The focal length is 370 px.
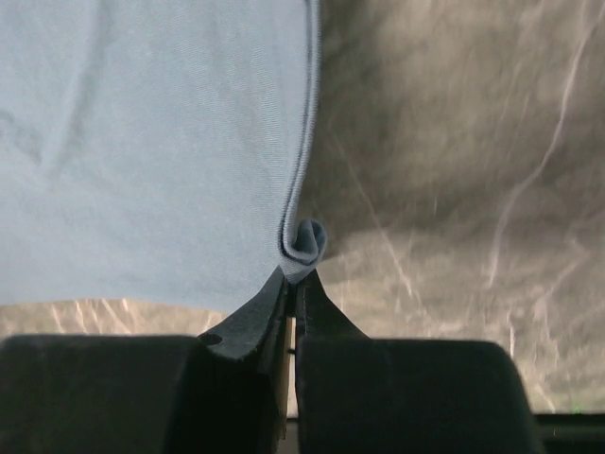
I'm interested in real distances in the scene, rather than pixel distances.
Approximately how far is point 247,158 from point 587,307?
15.7 cm

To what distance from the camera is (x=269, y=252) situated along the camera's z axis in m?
0.188

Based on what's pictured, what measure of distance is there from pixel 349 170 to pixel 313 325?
8.8 centimetres

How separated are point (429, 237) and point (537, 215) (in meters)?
0.041

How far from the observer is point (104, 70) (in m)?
0.173

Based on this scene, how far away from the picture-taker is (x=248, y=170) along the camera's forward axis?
0.561 ft

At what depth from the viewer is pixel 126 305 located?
9.93 inches

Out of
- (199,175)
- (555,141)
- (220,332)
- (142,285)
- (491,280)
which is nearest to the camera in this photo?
(220,332)

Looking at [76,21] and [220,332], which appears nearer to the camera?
[220,332]

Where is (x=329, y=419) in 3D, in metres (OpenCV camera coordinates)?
(0.002, 0.015, 0.029)

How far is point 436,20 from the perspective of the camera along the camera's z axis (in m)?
0.124

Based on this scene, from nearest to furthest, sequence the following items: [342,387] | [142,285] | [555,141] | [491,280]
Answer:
[342,387] → [555,141] → [491,280] → [142,285]

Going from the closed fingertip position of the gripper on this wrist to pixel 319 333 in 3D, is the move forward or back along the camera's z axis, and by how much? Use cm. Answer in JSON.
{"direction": "back", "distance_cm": 7.1}

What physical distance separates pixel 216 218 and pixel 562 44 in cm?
15.8

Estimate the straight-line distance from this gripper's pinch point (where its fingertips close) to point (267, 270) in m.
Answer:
0.048

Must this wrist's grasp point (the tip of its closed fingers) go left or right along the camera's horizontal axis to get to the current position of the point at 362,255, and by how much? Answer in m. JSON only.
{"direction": "right", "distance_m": 0.030}

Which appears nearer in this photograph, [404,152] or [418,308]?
[404,152]

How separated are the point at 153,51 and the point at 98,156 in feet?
0.234

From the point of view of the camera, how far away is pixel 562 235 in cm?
14.1

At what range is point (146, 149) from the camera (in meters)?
0.186

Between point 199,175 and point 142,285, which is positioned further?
point 142,285

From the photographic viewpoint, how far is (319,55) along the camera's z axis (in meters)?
0.136

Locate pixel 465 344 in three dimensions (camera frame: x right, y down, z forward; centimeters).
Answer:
(1.4, 1.1, 3.3)

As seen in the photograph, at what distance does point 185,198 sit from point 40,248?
0.457 ft

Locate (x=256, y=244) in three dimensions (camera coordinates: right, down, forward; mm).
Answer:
(-27, 10, 189)

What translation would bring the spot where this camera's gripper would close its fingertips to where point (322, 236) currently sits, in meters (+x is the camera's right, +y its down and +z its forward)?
(0.011, -0.014, 0.006)

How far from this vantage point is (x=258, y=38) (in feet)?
0.465
